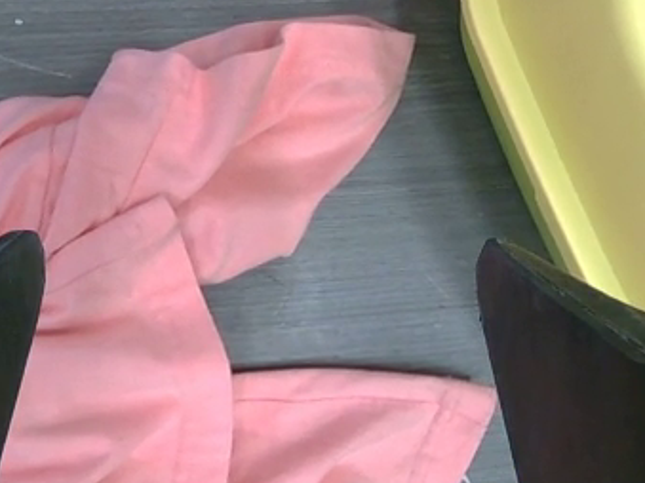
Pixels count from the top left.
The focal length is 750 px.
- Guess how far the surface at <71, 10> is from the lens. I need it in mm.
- 347 mm.
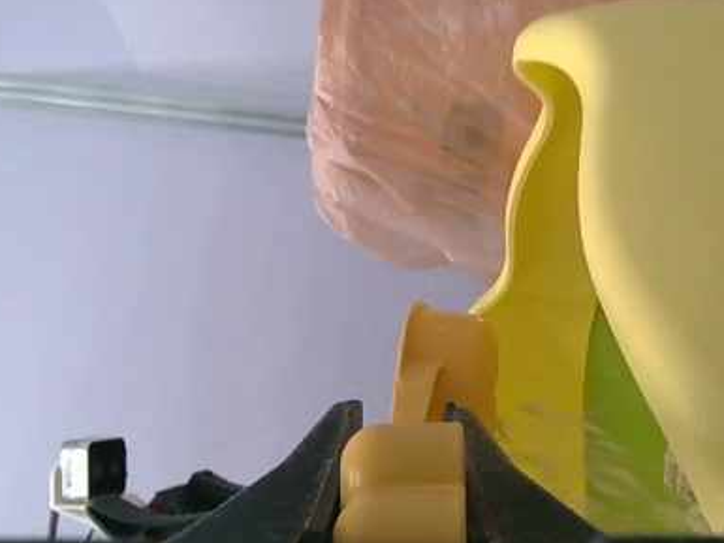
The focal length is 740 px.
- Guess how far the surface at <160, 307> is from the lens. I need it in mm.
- 994 mm.
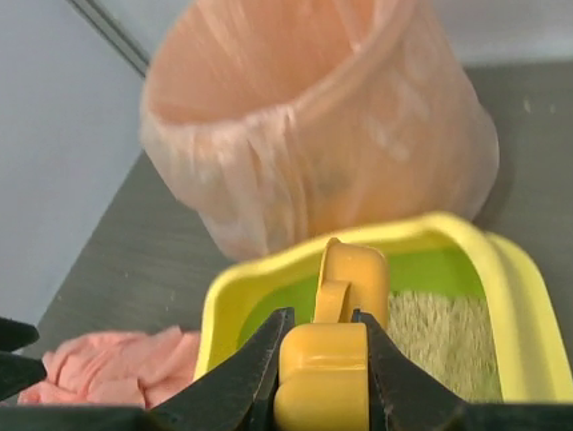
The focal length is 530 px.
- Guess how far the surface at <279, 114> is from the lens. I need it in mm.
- 340 mm.
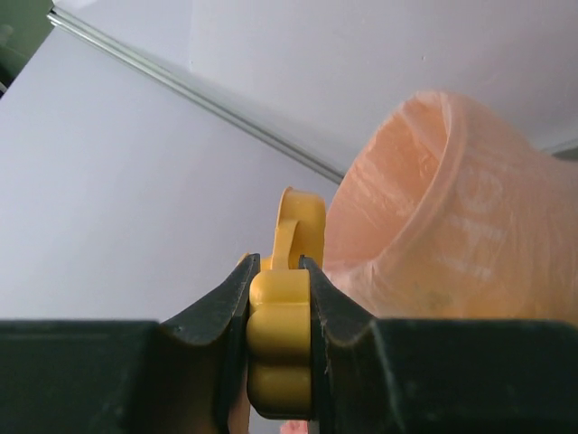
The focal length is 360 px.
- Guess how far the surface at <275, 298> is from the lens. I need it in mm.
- 112 mm.
